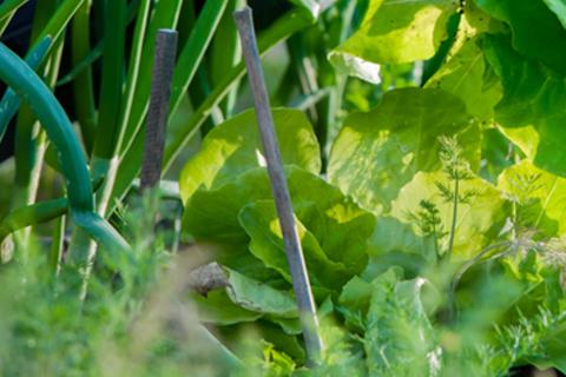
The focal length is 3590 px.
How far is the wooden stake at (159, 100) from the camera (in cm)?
171.2
